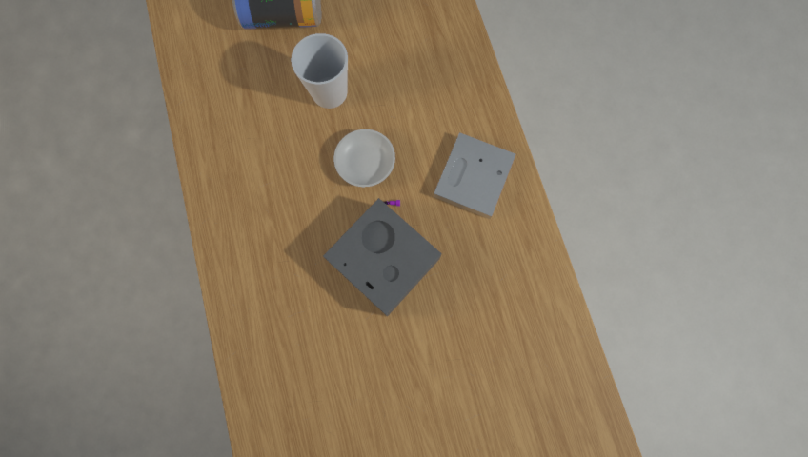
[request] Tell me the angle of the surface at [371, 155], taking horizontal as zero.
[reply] 0°
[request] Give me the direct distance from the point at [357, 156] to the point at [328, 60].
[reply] 15 cm
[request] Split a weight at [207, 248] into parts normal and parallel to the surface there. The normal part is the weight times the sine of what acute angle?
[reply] 90°
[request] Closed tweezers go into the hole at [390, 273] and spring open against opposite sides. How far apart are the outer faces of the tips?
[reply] 2 cm
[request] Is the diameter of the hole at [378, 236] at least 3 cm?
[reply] yep
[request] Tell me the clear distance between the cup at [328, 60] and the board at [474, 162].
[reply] 18 cm
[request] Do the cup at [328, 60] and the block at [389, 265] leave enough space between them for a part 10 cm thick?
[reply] yep
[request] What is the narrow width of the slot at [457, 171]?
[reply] 2 cm
